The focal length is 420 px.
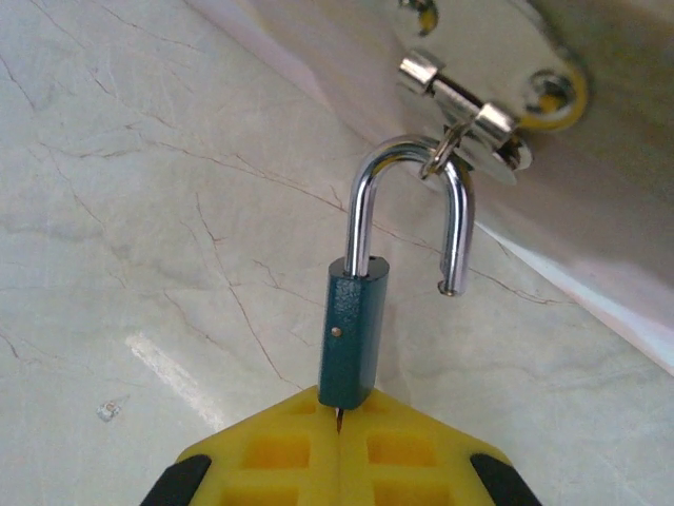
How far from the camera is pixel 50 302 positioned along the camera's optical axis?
0.132 m

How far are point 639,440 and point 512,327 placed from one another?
39 millimetres

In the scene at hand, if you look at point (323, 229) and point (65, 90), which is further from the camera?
point (65, 90)

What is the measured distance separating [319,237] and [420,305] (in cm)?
3.4

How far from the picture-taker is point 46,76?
14.3 cm

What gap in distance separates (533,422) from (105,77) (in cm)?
16.7

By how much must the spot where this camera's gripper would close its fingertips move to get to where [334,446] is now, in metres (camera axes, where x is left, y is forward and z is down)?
(0.001, -0.026, -0.004)

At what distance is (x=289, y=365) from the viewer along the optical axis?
0.117 meters

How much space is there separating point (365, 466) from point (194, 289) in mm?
81

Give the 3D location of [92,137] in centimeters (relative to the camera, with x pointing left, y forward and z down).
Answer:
(8.0, 13.7, -3.9)

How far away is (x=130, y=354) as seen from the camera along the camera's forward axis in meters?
0.126

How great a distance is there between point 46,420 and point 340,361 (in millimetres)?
110

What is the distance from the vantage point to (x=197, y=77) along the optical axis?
0.435 ft

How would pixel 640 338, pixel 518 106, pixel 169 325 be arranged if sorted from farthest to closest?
pixel 169 325 > pixel 640 338 > pixel 518 106

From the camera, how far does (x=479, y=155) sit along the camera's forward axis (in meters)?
0.064

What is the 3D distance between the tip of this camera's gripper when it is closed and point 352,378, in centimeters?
2.2

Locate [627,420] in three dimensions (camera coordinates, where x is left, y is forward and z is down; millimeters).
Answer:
(-73, 101, 41)

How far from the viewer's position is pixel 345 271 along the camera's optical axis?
0.240 feet

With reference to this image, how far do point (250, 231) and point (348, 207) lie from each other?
0.030 metres

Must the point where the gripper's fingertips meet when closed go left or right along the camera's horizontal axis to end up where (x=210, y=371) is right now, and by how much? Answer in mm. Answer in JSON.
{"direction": "left", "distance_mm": 37}

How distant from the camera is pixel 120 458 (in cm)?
12.2

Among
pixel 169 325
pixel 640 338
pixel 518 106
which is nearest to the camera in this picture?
pixel 518 106

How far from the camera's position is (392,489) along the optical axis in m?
0.059

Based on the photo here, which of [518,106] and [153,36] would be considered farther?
[153,36]

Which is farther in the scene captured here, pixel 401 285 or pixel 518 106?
pixel 401 285

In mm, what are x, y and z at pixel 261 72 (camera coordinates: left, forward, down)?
(22, 129, -57)

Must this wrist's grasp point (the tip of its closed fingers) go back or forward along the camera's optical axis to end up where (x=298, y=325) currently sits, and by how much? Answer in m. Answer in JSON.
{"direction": "forward", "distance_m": 0.025}
